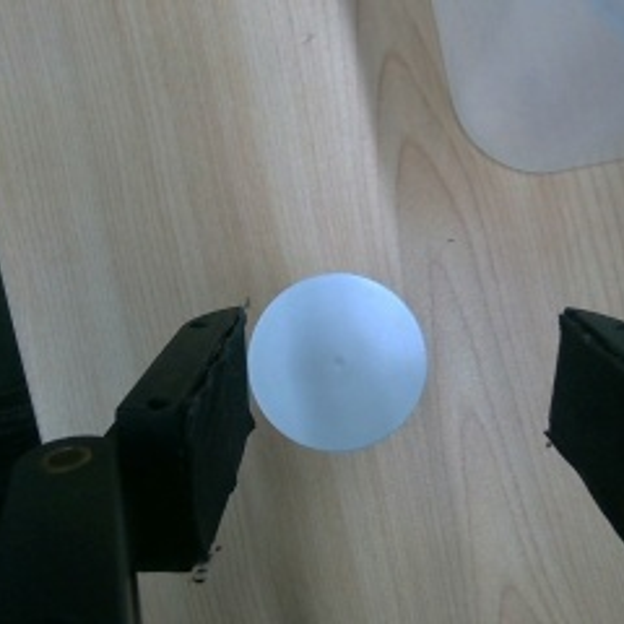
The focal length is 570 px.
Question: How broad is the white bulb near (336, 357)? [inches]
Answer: Best guess: 1.5 inches.

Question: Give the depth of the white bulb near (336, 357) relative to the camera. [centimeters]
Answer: Around 12.6 centimeters.

